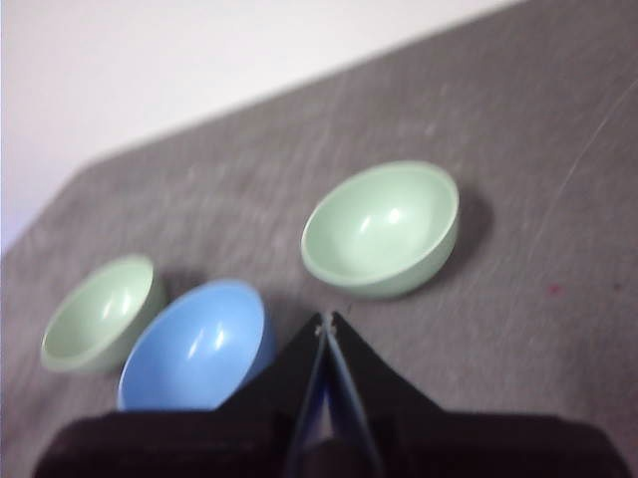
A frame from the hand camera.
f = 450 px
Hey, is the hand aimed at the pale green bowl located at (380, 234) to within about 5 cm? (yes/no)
No.
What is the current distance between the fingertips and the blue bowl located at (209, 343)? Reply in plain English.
About 32.2 cm straight-line.
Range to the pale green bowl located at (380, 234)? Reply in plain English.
It's about 41.3 cm away.
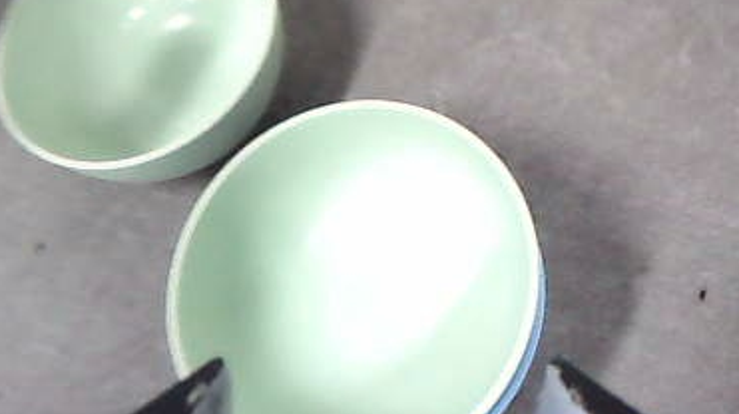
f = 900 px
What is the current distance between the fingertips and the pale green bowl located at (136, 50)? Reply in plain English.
About 36.9 cm straight-line.
